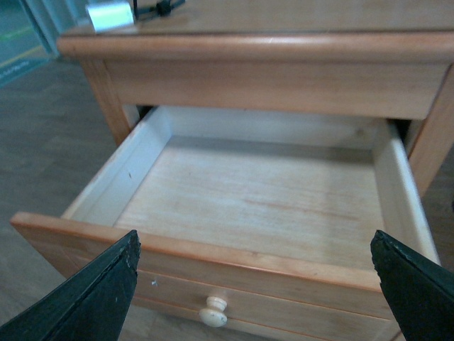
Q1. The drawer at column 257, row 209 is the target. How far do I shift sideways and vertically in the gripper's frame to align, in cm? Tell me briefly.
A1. Go 3.1 cm to the right and 15.7 cm down.

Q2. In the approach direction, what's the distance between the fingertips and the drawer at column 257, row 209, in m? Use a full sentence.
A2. The drawer at column 257, row 209 lies ahead of the gripper tips, along the gripper axis, by 0.223 m.

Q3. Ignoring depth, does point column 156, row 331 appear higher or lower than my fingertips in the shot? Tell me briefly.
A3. Point column 156, row 331 is lower in the shot.

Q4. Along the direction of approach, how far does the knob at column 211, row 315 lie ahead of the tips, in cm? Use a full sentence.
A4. Along the tool axis, the knob at column 211, row 315 sits beyond the tool tip by 6.8 cm.

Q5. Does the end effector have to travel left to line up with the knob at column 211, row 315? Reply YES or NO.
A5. YES

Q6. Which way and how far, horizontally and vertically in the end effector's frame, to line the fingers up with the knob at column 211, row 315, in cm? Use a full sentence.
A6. The gripper should go 2.1 cm to the left and 15.1 cm down.

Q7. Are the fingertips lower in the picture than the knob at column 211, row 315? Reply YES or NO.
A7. NO.

